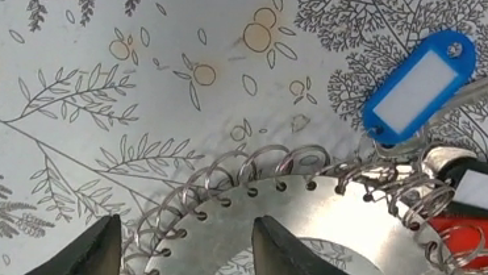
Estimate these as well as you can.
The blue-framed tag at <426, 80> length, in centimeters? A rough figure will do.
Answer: Taking its longest dimension, the blue-framed tag at <426, 80> measures about 5cm.
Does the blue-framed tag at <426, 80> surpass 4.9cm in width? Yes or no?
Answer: no
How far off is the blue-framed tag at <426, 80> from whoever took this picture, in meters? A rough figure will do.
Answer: The camera sees the blue-framed tag at <426, 80> at a depth of 0.19m.
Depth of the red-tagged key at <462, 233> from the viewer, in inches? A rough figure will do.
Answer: The estimated depth of the red-tagged key at <462, 233> from the camera is 8in.
